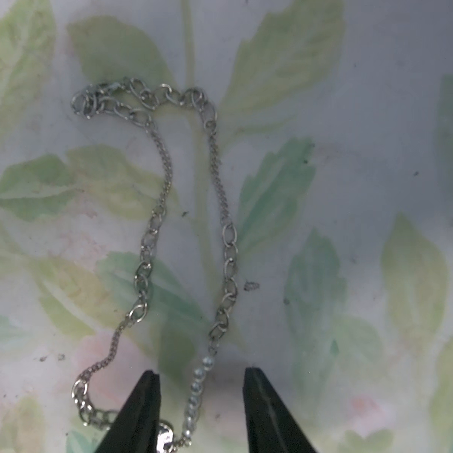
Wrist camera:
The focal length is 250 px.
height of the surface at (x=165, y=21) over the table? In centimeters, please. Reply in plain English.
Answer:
Relative to the table, the height of the surface at (x=165, y=21) is 0.0 cm.
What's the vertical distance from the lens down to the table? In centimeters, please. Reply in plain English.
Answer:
The camera is 9.5 cm above the table.
